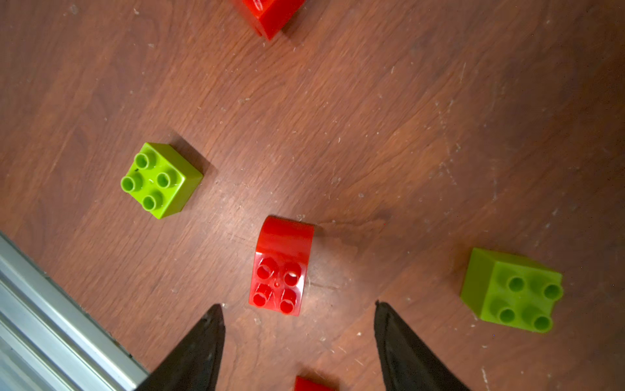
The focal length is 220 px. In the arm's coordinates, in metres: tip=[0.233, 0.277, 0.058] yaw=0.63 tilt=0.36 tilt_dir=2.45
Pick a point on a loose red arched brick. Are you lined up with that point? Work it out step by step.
Loose red arched brick: at (282, 268)
Going straight down, the gripper lands at: (307, 281)
Offset right in the picture ≈ -0.014 m
Offset up in the picture ≈ 0.006 m
Picture right, in the arm's axes = (cos(yaw), sin(yaw)) = (cos(0.63), sin(0.63)) = (0.808, 0.589)
Picture up, in the arm's axes = (-sin(yaw), cos(yaw)) = (-0.589, 0.808)
Move = offset right × picture right + offset up × picture up = -0.014 × (0.808, 0.589) + 0.006 × (-0.589, 0.808) = (-0.015, -0.003) m
New position = tip + move = (0.233, 0.277) + (-0.015, -0.003) = (0.218, 0.274) m
Length of the move = √((-0.015)² + (-0.003)²) = 0.015 m
Lined up (within 0.02 m)? 0.015 < 0.02, so yes
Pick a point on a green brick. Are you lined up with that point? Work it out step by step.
Green brick: at (161, 180)
Going straight down, the gripper lands at: (307, 281)
Offset right in the picture ≈ -0.084 m
Offset up in the picture ≈ 0.053 m
Picture right, in the arm's axes = (cos(yaw), sin(yaw)) = (cos(0.63), sin(0.63)) = (0.808, 0.589)
Picture up, in the arm's axes = (-sin(yaw), cos(yaw)) = (-0.589, 0.808)
Move = offset right × picture right + offset up × picture up = -0.084 × (0.808, 0.589) + 0.053 × (-0.589, 0.808) = (-0.099, -0.007) m
New position = tip + move = (0.233, 0.277) + (-0.099, -0.007) = (0.134, 0.270) m
Length of the move = √((-0.099)² + (-0.007)²) = 0.099 m
Lined up (within 0.02 m)? 0.099 ≥ 0.02, so no
